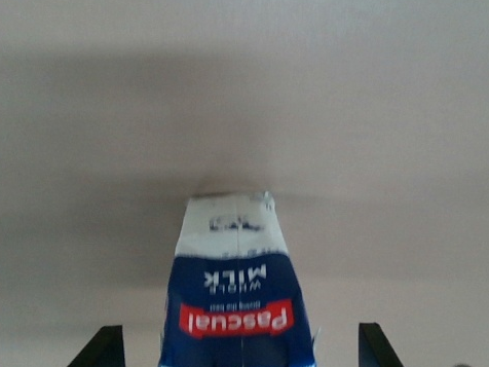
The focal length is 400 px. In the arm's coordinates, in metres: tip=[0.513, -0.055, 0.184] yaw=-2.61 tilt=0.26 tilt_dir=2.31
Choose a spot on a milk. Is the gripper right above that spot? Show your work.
Milk: at (234, 319)
Going straight down, the gripper lands at: (240, 175)
Error right in the image ≈ -0.003 m
Error up in the image ≈ -0.012 m
Image right, in the arm's axes = (cos(yaw), sin(yaw)) = (cos(-2.61), sin(-2.61)) = (-0.862, -0.507)
Image up, in the arm's axes = (-sin(yaw), cos(yaw)) = (0.507, -0.862)
Move = error right × image right + error up × image up = -0.003 × (-0.862, -0.507) + (-0.012) × (0.507, -0.862) = (-0.003, 0.012) m
Target = tip + move = (0.513, -0.055) + (-0.003, 0.012) = (0.510, -0.043) m
Length of the move = √((-0.003)² + 0.012²) = 0.012 m
Lined up (within 0.02 m)? 0.012 < 0.02, so yes
